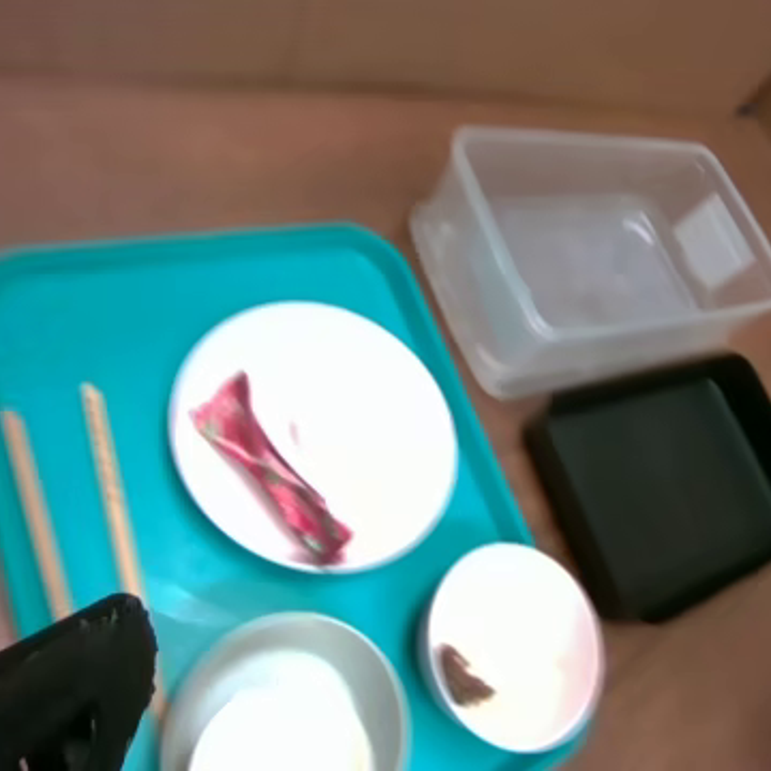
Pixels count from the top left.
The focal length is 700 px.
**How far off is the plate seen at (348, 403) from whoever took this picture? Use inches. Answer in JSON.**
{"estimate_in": 19.3}

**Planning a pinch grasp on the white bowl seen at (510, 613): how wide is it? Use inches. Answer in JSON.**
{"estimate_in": 4.8}

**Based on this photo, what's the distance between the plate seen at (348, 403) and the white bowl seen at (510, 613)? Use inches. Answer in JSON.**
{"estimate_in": 7.2}

